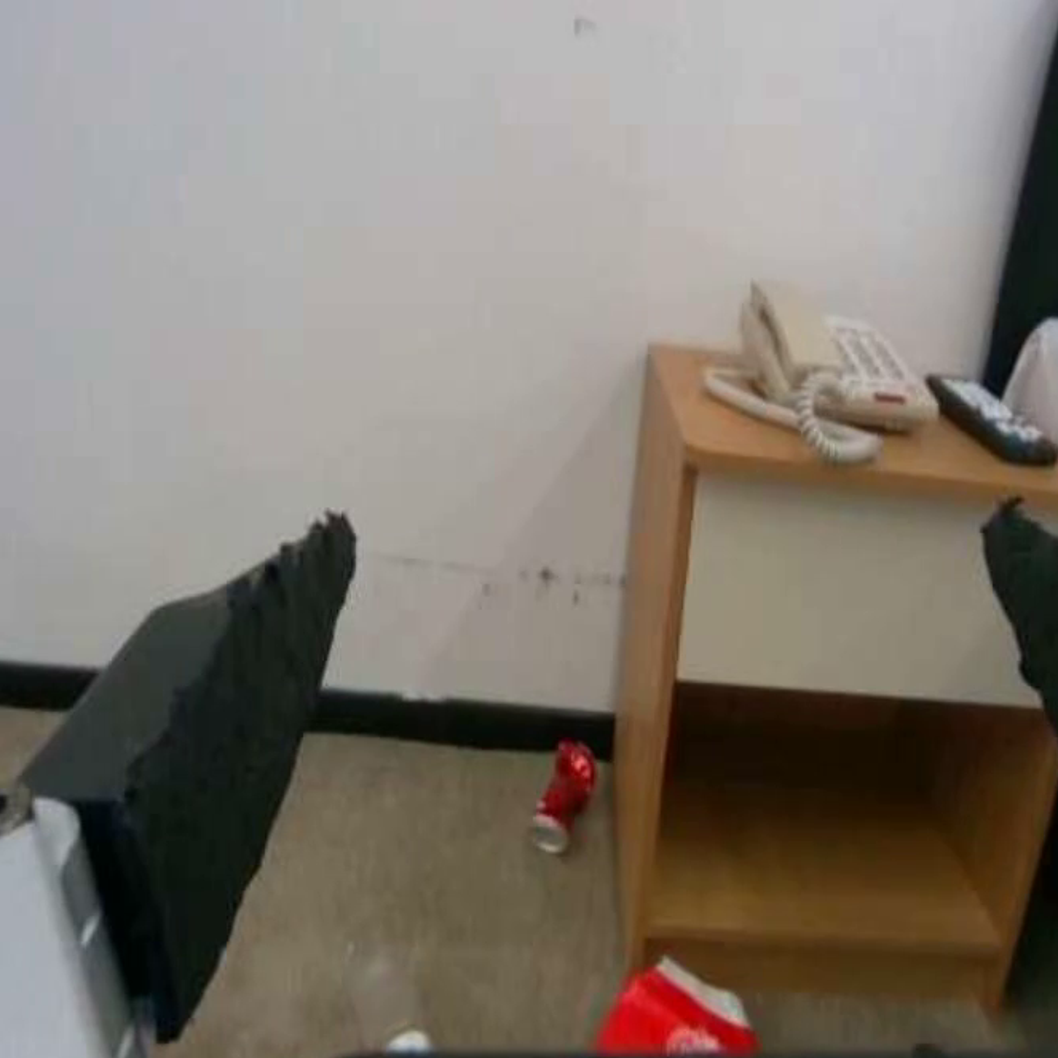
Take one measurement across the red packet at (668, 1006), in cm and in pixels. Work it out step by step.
Actual size ≈ 12.5 cm
Opposite edges: (615, 1006), (741, 1006)
Size in pixels = 741 − 615 = 126 px
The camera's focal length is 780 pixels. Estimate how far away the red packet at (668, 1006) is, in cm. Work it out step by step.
Distance = focal length × actual size ÷ size in pixels = 780 × 12.5 ÷ 126 = 77.4 cm
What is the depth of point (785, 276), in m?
0.93
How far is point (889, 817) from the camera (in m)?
0.95
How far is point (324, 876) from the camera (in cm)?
88.9
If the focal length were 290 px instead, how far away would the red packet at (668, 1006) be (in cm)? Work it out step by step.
Distance = focal length × actual size ÷ size in pixels = 290 × 12.5 ÷ 126 = 28.8 cm
